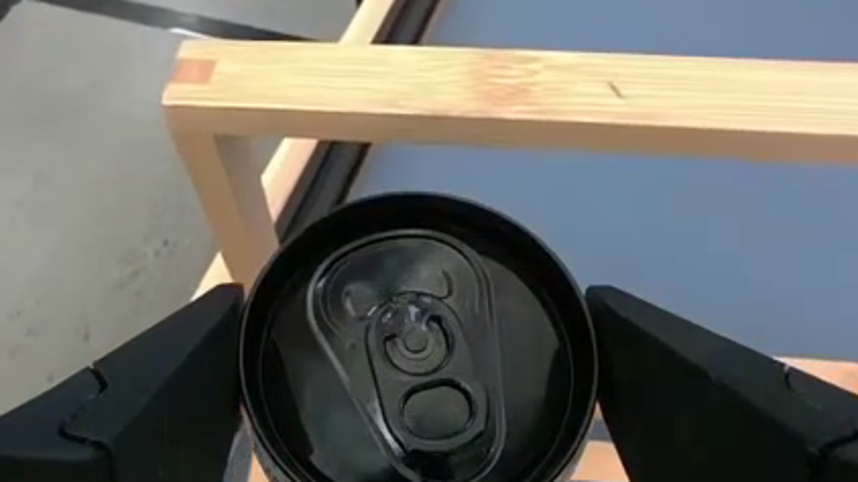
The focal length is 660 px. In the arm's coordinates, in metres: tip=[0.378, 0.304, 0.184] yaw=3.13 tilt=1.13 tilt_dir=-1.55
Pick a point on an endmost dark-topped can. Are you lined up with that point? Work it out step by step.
Endmost dark-topped can: pixel (419, 354)
Where the gripper would land if it went straight down: (416, 316)
Error right in the picture ≈ -0.001 m
Error up in the picture ≈ -0.013 m
Picture right, in the arm's axes = (cos(yaw), sin(yaw)) = (cos(3.13), sin(3.13)) = (-1.000, 0.012)
Picture up, in the arm's axes = (-sin(yaw), cos(yaw)) = (-0.012, -1.000)
Move = error right · picture right + error up · picture up = -0.001 · (-1.000, 0.012) + (-0.013) · (-0.012, -1.000) = (0.001, 0.013) m
New position = tip + move = (0.378, 0.304) + (0.001, 0.013) = (0.379, 0.317) m
Distance to move = √(0.001² + 0.013²) = 0.013 m
Lined up (within 0.02 m)? 0.013 < 0.02, so yes
